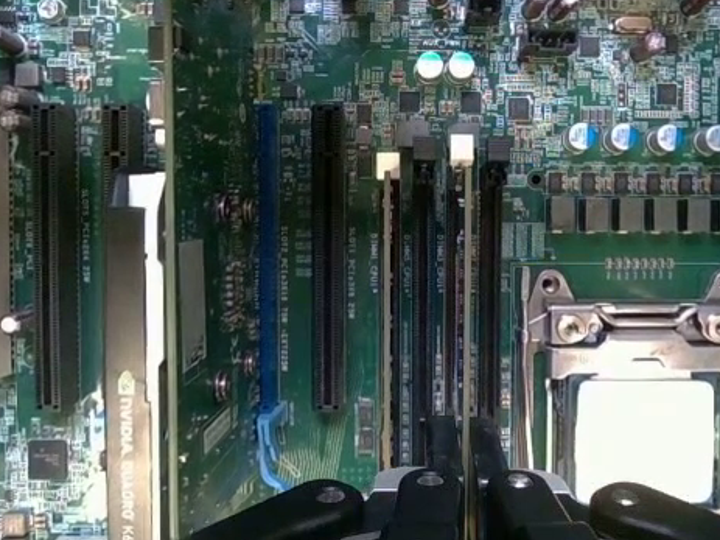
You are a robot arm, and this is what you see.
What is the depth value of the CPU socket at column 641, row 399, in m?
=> approximately 0.18 m
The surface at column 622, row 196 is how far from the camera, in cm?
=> approximately 18 cm
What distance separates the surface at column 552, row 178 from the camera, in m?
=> approximately 0.18 m
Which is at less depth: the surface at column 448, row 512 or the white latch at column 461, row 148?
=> the surface at column 448, row 512
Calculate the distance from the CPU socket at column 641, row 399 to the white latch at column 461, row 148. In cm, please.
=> approximately 9 cm
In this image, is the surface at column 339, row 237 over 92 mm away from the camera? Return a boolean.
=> true
